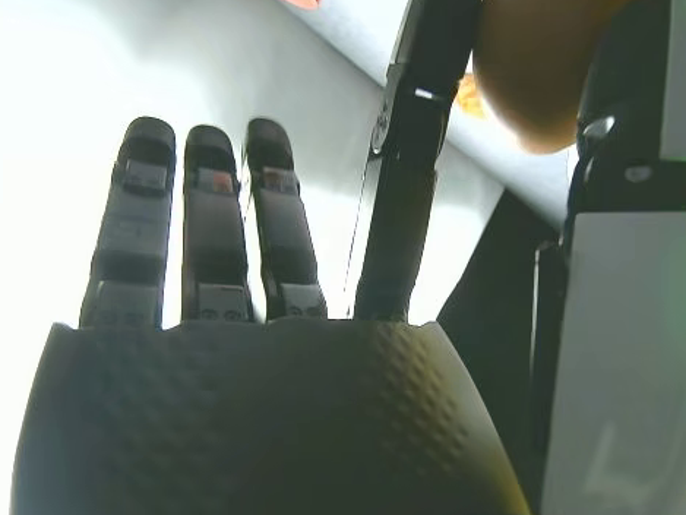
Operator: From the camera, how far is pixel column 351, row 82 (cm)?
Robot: approximately 40.6 centimeters
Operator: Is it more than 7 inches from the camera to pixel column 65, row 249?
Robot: yes
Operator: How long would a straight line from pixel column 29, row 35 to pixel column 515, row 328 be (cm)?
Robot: approximately 66.2 centimeters
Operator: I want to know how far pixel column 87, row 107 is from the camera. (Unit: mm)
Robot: approximately 304 millimeters
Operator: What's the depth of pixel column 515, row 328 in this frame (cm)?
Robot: approximately 70.3 centimeters
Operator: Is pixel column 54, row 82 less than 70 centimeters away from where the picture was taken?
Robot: yes
